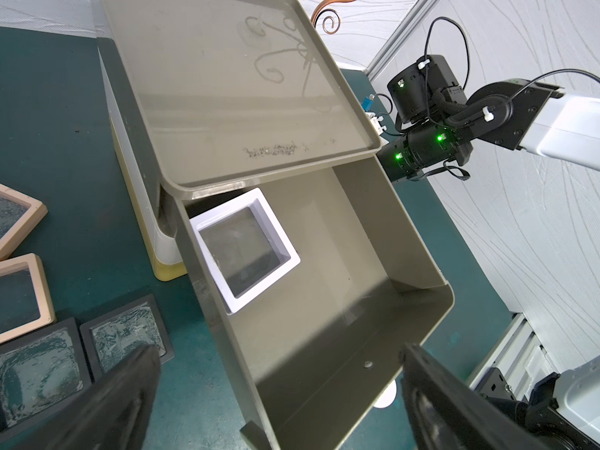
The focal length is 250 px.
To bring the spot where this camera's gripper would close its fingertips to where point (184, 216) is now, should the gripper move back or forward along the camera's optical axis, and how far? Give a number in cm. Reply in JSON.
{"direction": "forward", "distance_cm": 4.0}

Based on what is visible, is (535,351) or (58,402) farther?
(535,351)

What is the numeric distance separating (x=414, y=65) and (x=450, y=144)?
10.7 cm

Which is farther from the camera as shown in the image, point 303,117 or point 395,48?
point 395,48

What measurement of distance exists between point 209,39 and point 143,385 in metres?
0.216

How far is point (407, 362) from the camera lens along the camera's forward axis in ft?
0.322

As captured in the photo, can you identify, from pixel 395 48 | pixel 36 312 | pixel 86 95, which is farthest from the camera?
pixel 395 48

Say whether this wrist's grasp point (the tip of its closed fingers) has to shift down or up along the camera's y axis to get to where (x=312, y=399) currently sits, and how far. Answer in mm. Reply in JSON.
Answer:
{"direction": "down", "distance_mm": 76}

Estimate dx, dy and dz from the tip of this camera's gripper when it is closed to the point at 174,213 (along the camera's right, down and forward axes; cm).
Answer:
(-7.0, -5.5, 5.3)

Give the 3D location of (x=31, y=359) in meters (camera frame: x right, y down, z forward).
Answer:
(-0.243, 0.114, 0.210)

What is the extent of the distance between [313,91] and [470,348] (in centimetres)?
54.6

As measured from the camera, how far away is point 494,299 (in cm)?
62.7

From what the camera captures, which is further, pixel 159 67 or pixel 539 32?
pixel 539 32

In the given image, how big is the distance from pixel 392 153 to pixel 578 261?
505 mm

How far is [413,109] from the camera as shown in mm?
341

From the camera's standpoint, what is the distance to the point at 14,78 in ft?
0.961

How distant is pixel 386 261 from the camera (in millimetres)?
276

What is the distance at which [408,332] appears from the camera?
22.2 centimetres

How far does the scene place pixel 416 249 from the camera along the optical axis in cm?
25.0

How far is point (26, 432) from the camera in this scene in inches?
7.84

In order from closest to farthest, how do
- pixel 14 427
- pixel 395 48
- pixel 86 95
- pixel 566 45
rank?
pixel 14 427, pixel 86 95, pixel 566 45, pixel 395 48

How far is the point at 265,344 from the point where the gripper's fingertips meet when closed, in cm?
11.1

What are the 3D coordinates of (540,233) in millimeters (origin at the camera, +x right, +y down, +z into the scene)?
(528, 17, 600)

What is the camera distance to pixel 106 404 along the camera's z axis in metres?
0.067

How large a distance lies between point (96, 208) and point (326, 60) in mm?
308

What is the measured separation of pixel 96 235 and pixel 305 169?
262mm

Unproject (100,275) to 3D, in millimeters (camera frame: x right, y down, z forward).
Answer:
(-223, 52, 264)
